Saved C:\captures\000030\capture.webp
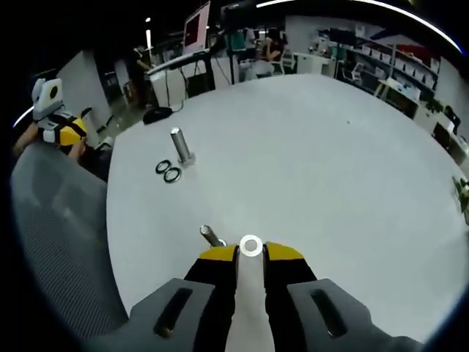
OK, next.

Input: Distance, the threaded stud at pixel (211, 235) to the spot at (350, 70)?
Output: About 478.9 cm
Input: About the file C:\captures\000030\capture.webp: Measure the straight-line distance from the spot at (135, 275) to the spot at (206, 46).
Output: About 72.4 cm
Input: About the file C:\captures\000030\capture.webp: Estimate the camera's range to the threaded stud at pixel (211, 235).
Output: About 12.2 cm
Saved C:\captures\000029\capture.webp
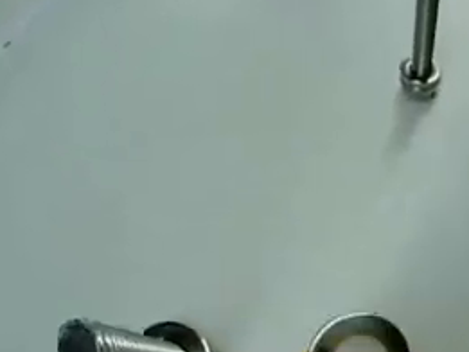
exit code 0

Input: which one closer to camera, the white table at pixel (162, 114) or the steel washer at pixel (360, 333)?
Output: The steel washer
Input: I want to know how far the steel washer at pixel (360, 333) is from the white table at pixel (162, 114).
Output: About 15.5 cm
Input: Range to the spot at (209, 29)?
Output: About 24.4 cm
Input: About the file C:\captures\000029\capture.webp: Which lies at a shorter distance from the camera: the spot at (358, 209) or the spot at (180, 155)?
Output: The spot at (358, 209)
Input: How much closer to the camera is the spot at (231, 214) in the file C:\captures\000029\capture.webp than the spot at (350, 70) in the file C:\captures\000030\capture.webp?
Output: 255.0 cm
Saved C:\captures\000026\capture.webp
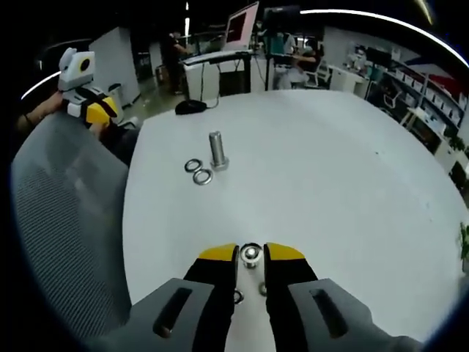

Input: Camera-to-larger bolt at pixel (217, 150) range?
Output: About 24.5 cm
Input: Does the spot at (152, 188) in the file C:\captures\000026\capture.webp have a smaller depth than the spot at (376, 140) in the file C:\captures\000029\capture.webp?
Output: No
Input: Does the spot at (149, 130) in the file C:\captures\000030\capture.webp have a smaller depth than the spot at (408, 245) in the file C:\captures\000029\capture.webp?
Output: No
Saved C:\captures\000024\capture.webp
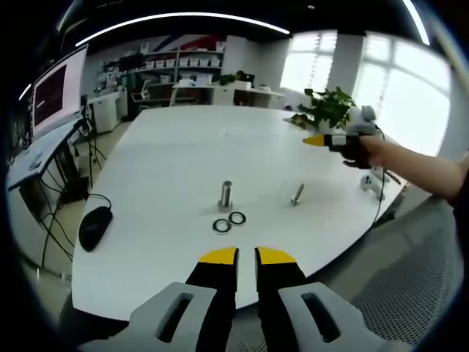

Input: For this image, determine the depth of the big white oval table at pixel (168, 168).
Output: About 39.8 cm
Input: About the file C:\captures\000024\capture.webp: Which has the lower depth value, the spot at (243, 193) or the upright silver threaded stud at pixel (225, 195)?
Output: The upright silver threaded stud at pixel (225, 195)
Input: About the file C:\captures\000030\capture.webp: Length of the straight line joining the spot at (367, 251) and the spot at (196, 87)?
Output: About 240.2 cm
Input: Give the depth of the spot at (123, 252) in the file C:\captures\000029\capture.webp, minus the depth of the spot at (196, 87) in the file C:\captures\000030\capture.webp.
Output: -173.2 cm
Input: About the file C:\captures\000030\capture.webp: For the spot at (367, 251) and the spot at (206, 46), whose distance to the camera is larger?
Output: The spot at (206, 46)
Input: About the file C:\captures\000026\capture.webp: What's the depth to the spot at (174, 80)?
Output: About 278.3 cm
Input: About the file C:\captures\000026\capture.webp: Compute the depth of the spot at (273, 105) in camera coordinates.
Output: About 47.3 cm
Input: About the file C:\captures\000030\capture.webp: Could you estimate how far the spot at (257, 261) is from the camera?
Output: About 15.1 cm
